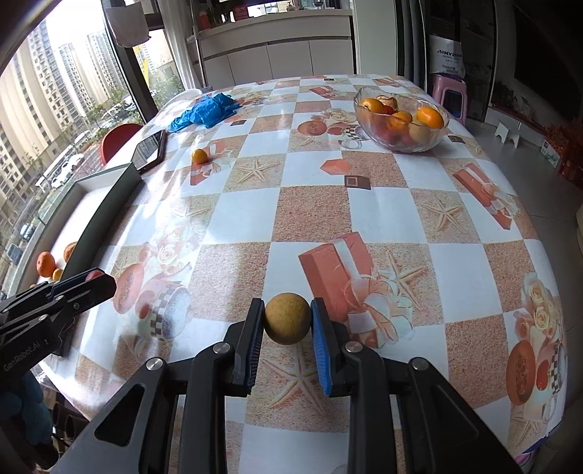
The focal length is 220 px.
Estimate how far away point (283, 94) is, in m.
0.400
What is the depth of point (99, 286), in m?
0.117
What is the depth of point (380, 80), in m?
0.421
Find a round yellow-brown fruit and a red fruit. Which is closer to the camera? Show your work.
Round yellow-brown fruit: at (286, 318), depth ≈ 10.5 cm
Red fruit: at (96, 274), depth ≈ 12.6 cm
Comparison: 10.5 < 12.6
Closer to the camera: round yellow-brown fruit
